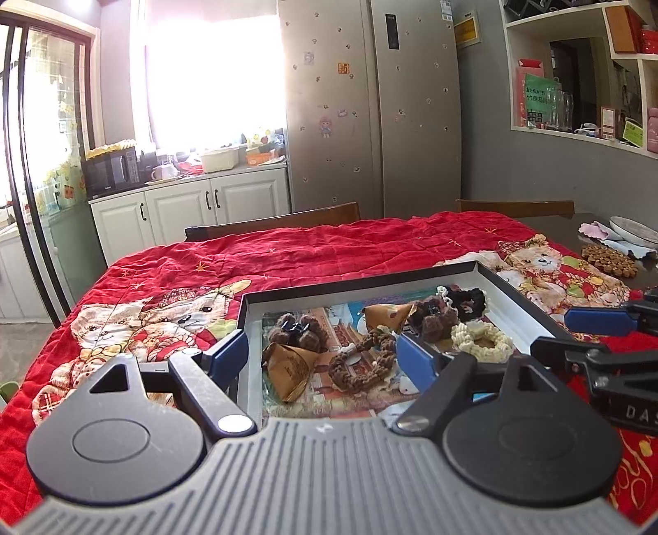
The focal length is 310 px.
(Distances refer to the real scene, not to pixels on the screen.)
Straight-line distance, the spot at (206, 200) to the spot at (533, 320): 178.3 centimeters.
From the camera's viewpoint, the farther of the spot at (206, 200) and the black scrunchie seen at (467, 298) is the spot at (206, 200).
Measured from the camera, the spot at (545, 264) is 43.9 centimeters away.
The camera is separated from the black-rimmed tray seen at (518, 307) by 31.2 centimeters.
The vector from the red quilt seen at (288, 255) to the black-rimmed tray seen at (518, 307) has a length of 37.7 centimeters.
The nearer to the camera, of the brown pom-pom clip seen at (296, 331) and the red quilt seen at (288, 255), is the brown pom-pom clip.
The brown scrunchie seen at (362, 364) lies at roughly 27.8 centimeters from the camera.
